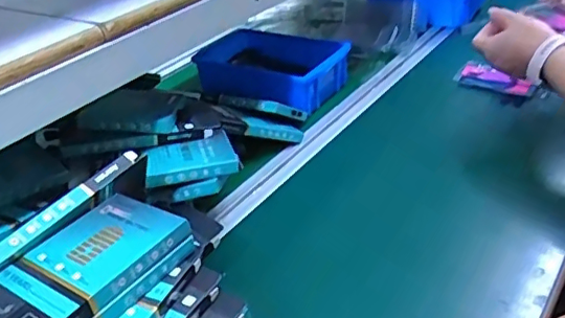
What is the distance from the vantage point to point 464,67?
2.589 feet

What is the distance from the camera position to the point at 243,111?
2.328 ft

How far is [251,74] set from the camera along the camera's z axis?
2.597 feet

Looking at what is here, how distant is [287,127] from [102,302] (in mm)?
377

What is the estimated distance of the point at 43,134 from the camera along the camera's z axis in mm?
556

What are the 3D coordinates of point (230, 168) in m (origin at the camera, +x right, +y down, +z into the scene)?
(-0.047, 0.009, 0.535)

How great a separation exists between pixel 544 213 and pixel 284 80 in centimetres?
34.8

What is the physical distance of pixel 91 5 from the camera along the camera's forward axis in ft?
1.817

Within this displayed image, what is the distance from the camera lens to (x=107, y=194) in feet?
1.479

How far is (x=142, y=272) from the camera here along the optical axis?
38.2 cm

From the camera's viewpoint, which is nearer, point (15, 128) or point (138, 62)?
point (15, 128)

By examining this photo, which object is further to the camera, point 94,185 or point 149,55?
point 149,55

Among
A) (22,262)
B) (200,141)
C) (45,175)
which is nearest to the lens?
(22,262)

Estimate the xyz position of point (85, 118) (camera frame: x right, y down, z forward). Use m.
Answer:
(-0.185, -0.038, 0.547)

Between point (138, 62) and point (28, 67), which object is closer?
point (28, 67)

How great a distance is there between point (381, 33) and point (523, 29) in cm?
31.3

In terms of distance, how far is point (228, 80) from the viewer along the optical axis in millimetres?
825

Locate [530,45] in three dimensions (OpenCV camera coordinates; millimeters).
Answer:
(267, -122, 627)

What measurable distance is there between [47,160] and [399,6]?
0.619 m

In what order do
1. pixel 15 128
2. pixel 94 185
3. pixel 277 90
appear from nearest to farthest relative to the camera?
pixel 94 185
pixel 277 90
pixel 15 128

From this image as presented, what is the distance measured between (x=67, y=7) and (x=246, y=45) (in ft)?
1.193

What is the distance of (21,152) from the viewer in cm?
51.1

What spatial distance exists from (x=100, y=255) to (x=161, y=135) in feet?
0.623
